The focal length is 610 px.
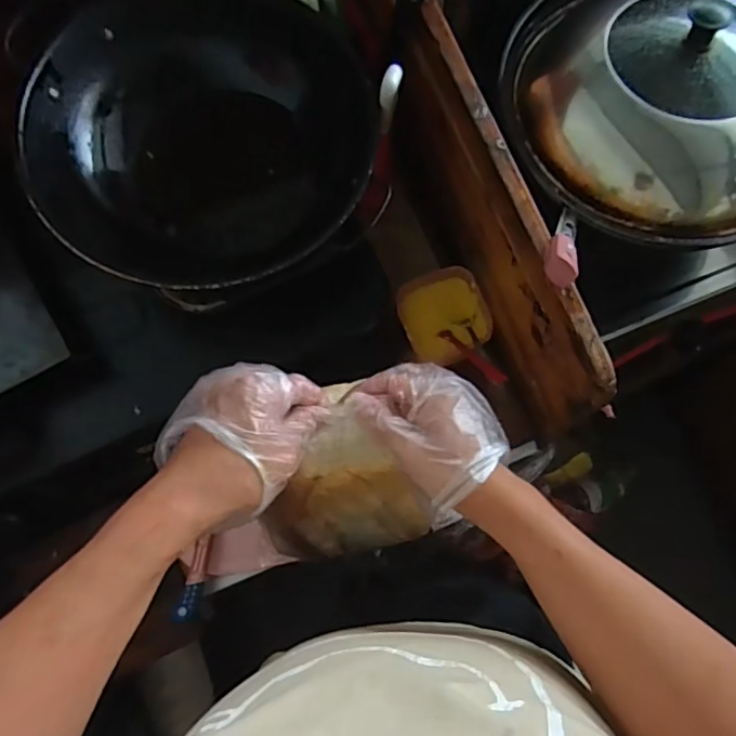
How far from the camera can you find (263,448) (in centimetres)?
39.4

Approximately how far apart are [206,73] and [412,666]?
562mm

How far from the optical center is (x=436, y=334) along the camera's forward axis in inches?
27.74

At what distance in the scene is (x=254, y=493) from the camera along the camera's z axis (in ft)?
1.284

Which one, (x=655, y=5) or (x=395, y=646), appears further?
(x=655, y=5)

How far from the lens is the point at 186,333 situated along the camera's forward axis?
703 millimetres

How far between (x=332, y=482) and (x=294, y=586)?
800 millimetres

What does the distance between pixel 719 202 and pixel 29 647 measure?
2.197 feet

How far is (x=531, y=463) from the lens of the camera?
722 millimetres

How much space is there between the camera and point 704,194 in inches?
23.77

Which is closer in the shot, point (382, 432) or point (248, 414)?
point (248, 414)

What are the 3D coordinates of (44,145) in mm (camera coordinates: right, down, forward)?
(-284, -193, 601)

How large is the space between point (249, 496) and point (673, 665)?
275 millimetres

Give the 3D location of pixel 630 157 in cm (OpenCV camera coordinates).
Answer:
(26.4, -20.7, 61.3)

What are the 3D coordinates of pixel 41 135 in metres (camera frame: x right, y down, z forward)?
(-0.287, -0.202, 0.602)

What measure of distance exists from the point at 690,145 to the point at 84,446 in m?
0.703

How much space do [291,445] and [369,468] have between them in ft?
0.317

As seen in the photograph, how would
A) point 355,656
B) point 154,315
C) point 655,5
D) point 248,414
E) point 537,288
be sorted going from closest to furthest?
point 355,656, point 248,414, point 537,288, point 655,5, point 154,315

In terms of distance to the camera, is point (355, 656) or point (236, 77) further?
point (236, 77)

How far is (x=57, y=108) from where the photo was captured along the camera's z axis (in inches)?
24.44

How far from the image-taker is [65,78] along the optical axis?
0.627m

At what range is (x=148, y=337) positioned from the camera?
696 mm

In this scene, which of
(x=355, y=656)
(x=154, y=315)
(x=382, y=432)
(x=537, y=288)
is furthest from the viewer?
(x=154, y=315)
